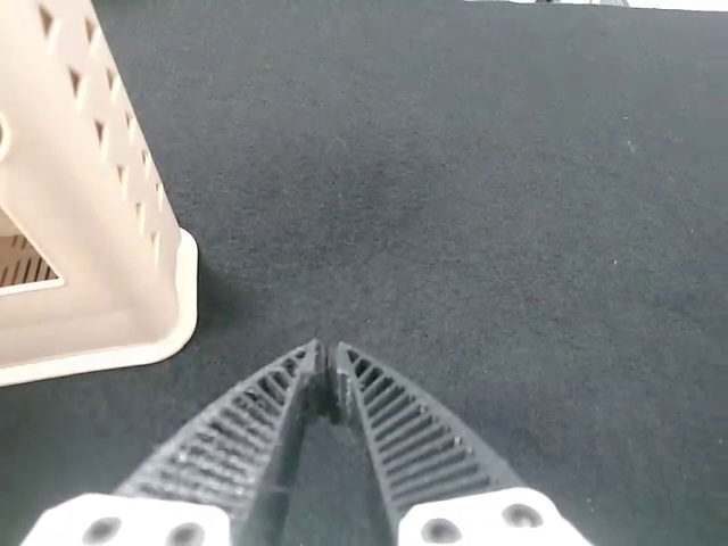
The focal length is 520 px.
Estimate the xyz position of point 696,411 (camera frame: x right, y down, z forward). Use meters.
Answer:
(0.125, 0.053, 0.191)

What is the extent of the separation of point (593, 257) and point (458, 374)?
8.8cm

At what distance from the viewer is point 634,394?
19.5 cm

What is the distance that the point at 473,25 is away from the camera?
35.2cm

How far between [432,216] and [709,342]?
0.125 m

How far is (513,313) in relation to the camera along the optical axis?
21.7 cm

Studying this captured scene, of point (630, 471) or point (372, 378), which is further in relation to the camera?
point (630, 471)

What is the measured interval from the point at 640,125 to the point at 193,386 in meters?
0.268

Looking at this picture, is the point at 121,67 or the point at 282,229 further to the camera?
the point at 121,67

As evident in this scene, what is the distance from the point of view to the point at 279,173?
0.887 feet

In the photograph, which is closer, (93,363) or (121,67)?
(93,363)

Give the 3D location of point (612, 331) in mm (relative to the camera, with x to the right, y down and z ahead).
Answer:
(104, 26, 211)

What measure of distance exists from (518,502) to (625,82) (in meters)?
0.307

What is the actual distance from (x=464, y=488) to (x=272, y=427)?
0.038 metres

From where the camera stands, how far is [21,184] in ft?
0.404

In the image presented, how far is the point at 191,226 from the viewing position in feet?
0.818

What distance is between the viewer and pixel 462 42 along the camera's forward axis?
34.1cm

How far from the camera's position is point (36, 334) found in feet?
0.589

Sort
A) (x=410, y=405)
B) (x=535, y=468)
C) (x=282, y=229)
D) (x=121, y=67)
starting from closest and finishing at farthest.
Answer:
(x=410, y=405), (x=535, y=468), (x=282, y=229), (x=121, y=67)

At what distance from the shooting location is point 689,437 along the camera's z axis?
18.5cm

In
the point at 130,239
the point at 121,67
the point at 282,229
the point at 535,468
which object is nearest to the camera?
the point at 130,239

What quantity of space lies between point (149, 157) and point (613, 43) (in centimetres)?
30.3

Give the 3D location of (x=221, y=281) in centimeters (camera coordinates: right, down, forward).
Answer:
(-6.1, 0.7, 22.9)
